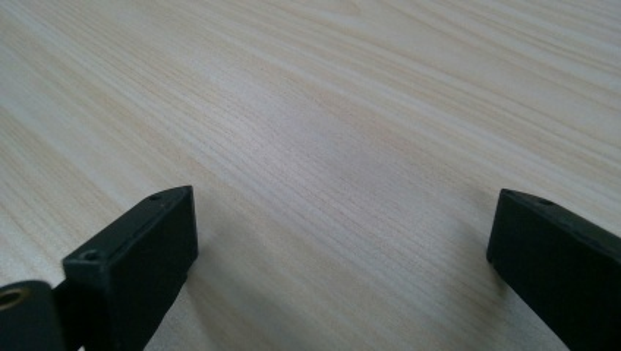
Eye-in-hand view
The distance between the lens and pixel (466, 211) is 10.6 cm.
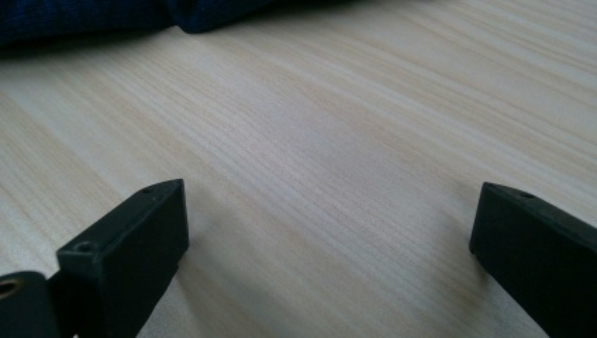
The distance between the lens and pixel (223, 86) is 13.0 cm.
